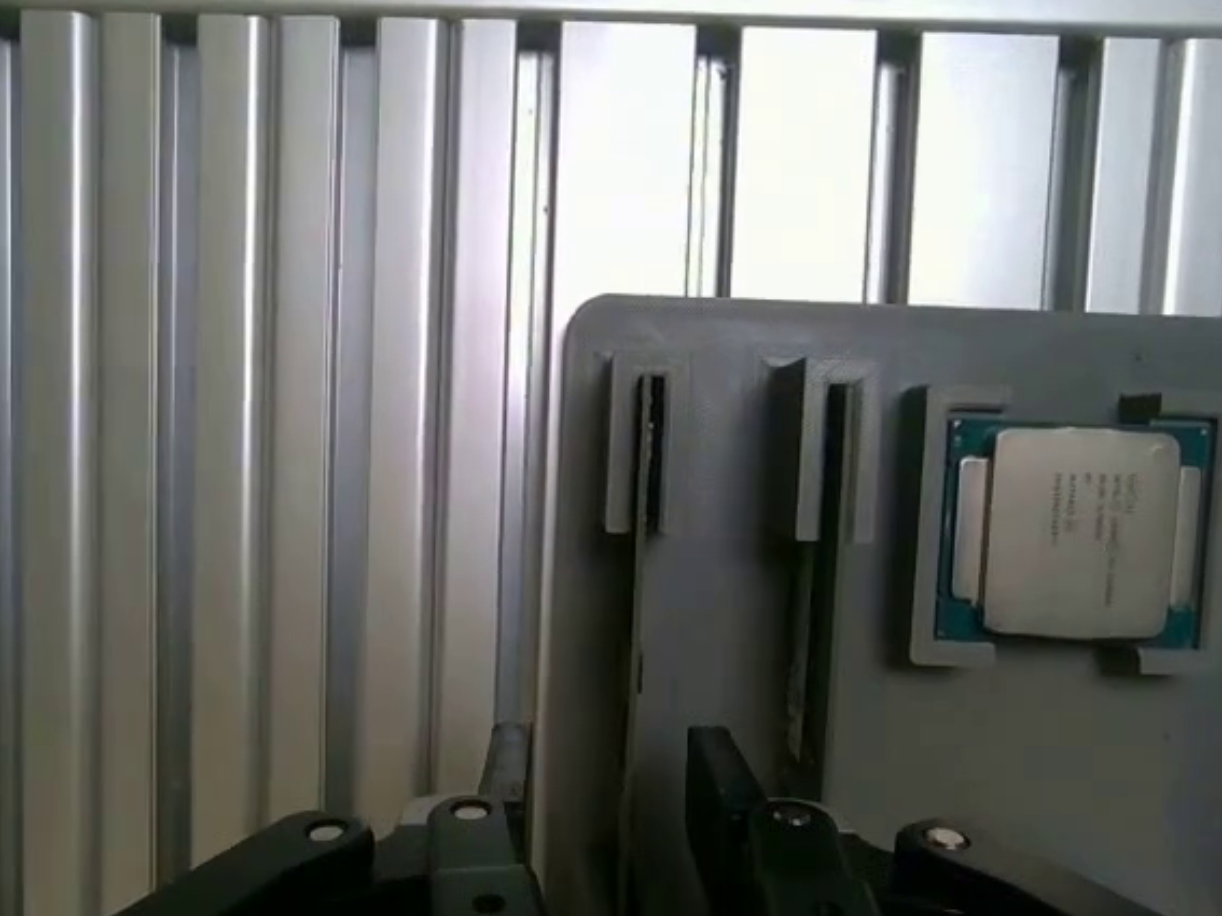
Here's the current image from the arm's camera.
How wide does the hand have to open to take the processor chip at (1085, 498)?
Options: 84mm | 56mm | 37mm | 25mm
37mm
